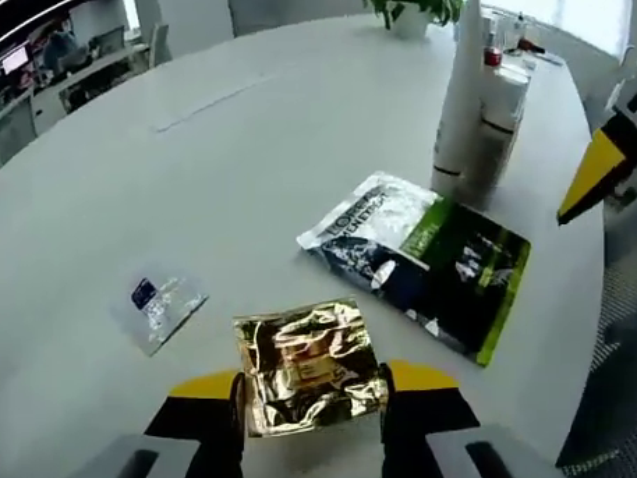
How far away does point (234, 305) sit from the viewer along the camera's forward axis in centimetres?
19.2

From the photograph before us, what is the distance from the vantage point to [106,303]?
0.193 metres

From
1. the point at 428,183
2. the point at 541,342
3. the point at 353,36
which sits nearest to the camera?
the point at 541,342

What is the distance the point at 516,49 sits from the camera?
81.8 centimetres

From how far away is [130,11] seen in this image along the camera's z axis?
300.0 cm

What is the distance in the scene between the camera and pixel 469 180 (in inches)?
8.63

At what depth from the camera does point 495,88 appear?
0.162 meters

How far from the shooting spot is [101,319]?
18.3 cm

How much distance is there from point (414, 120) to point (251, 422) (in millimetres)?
369

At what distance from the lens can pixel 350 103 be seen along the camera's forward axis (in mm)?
386

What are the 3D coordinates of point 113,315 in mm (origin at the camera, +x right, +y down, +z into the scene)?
(-160, 62, 186)

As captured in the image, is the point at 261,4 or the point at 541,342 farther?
the point at 261,4

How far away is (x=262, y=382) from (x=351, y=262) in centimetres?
11.3

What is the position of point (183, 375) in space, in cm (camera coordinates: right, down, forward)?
(-8.5, 8.7, 15.9)

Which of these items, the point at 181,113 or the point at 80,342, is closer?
the point at 80,342

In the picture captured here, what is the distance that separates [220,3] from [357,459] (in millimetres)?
3323

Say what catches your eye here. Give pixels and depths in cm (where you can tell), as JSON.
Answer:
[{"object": "white table", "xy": [205, 176], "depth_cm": 29.0}, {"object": "small clear sachet", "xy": [156, 305]}, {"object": "gold foil sachet", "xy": [307, 367], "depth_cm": 11.7}, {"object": "dark-and-green pouch", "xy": [421, 262], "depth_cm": 20.1}, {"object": "red-capped bottle", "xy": [501, 106], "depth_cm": 16.7}]

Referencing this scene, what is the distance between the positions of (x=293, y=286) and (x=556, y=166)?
0.362 metres
